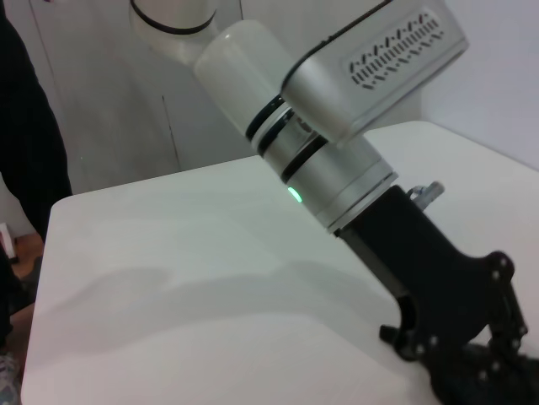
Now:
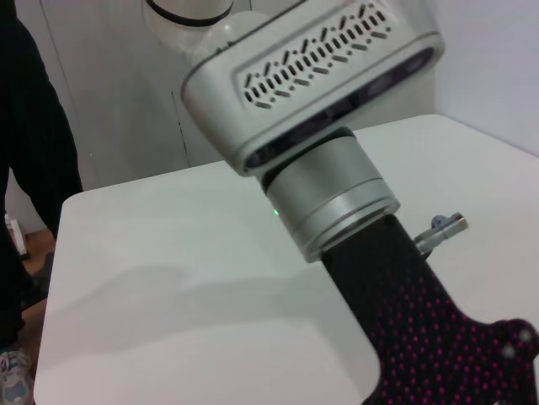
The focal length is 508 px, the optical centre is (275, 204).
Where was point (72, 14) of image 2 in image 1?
[63, 19]
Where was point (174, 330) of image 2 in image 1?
[161, 331]
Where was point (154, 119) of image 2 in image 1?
[145, 124]
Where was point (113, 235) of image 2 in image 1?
[102, 238]
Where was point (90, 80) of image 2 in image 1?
[81, 85]
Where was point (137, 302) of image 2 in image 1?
[125, 304]
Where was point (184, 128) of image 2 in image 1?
[174, 133]
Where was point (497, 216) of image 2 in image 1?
[479, 220]
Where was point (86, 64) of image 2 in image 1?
[77, 69]
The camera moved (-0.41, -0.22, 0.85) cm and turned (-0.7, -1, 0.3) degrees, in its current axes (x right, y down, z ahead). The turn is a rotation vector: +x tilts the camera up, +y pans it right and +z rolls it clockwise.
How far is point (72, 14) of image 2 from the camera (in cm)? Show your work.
Same point in image 1: (63, 19)
Lens distortion: small
With the camera's turn undone = (63, 19) rotated by (0.7, 1, -0.3) degrees = (71, 14)
Shift in x = 71 - 72 = -1 px, too small to triangulate
Depth ≈ 144.5 cm
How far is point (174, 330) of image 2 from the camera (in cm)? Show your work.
Same point in image 1: (161, 331)
Lens distortion: small
With the camera's turn undone = (161, 331) rotated by (0.7, 1, -0.3) degrees = (171, 325)
Shift in y = 325 - 330 = -5 px, too small to triangulate
Depth ≈ 43.6 cm
